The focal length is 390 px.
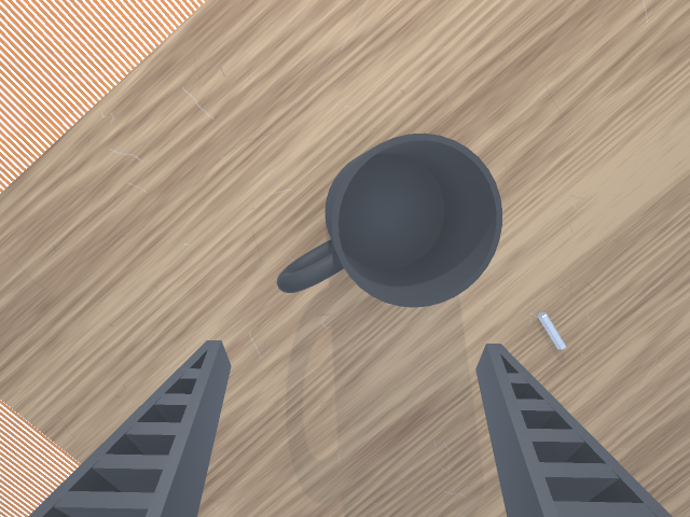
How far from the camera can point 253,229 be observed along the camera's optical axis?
0.818ft

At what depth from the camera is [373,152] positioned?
0.173 metres

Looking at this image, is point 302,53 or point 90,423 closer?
point 302,53

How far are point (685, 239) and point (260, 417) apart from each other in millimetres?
324

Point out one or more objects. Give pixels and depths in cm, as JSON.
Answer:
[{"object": "mug", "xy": [406, 223], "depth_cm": 25.3}]

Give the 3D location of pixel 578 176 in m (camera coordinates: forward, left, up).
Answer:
(0.262, -0.156, 0.055)

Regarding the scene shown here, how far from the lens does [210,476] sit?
278mm

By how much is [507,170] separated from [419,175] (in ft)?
0.196

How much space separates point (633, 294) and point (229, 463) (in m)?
0.312

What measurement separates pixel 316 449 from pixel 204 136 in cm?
22.5

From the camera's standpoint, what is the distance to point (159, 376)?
261 millimetres

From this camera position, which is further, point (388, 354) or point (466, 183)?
point (388, 354)

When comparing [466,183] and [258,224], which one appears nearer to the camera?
[466,183]

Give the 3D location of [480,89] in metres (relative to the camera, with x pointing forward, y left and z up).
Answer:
(0.246, -0.085, 0.106)

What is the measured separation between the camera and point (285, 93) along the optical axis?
0.236 metres

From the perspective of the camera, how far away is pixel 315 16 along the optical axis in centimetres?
23.0

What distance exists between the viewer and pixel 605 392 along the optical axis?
0.295 meters

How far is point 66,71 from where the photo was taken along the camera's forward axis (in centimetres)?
89.6
